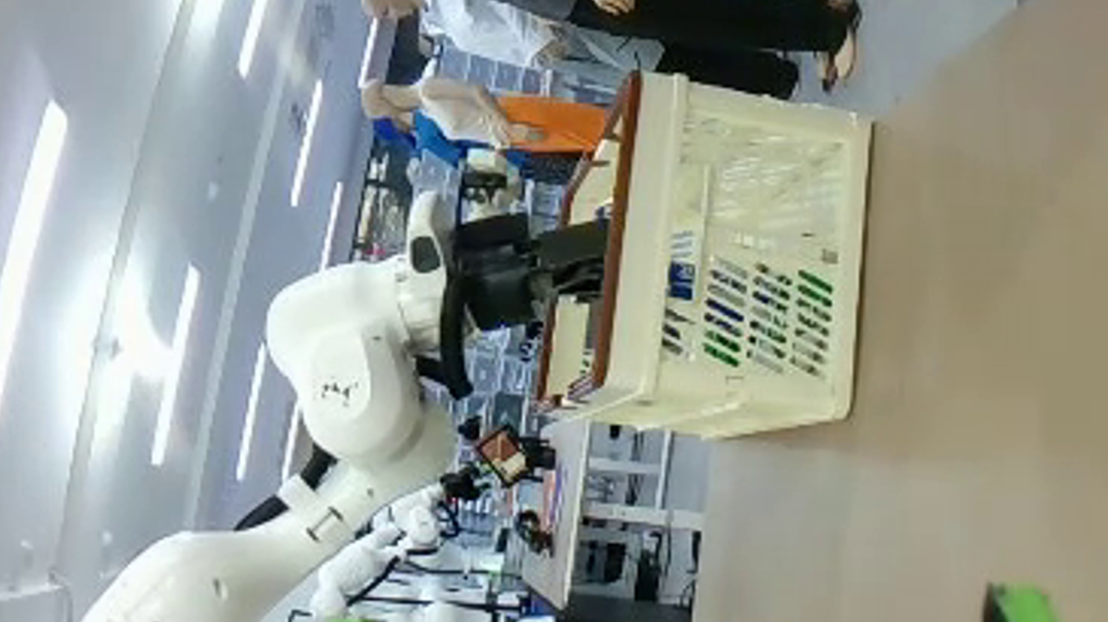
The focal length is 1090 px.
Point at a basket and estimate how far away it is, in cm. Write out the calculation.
Position in the image: (733, 292)
Edge pixels: (611, 245), (857, 282)
Size in pixels = √((857 − 611)² + (282 − 245)²) = 249 px
True size ≈ 19.9 cm
Depth = focal length × true size / size in pixels = 1090 × 19.9 / 249 = 87.1 cm
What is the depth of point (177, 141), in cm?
468.2
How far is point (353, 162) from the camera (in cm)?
582.2
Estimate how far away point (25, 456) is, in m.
3.632
